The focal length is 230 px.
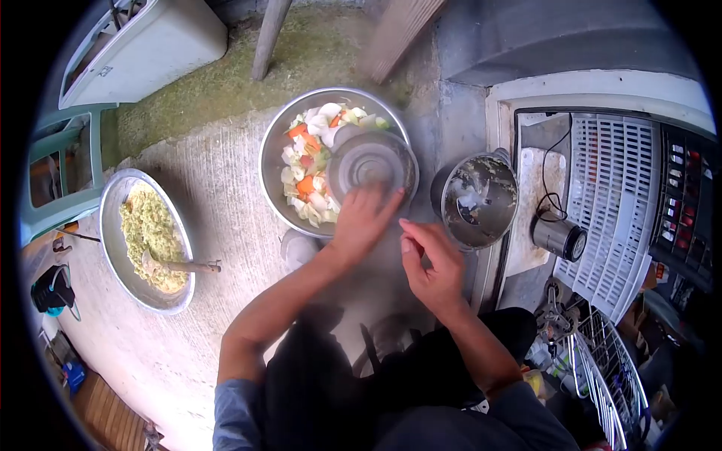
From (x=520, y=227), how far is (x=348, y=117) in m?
0.465

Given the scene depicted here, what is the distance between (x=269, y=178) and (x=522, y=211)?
1.824 ft

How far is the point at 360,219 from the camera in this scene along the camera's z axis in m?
0.379

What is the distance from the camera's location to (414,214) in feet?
1.641

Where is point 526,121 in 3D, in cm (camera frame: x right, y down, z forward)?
(32.3, -22.3, 39.3)

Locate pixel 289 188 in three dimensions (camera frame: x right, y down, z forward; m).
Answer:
(-0.183, -0.073, 0.450)

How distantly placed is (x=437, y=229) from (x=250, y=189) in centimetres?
41.1

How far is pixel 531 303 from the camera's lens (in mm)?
660

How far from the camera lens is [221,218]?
456 mm

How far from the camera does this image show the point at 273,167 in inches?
16.20

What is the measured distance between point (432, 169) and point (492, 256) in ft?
0.830

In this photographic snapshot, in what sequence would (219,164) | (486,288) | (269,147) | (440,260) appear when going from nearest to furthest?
(440,260) < (269,147) < (219,164) < (486,288)

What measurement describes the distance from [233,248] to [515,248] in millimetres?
701

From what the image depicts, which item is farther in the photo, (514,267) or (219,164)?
(514,267)

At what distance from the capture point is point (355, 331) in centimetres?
60.6

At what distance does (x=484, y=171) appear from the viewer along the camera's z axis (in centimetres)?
44.2

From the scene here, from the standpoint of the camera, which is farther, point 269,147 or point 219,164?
point 219,164

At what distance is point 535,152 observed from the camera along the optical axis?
43.1 cm

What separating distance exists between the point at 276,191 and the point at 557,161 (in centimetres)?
68.3

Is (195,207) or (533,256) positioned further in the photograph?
(533,256)

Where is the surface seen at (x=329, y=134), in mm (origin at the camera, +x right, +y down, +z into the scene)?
(-94, -175, 420)

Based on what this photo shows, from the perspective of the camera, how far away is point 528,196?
46.6cm

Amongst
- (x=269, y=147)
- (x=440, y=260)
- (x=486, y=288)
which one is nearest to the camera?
(x=440, y=260)
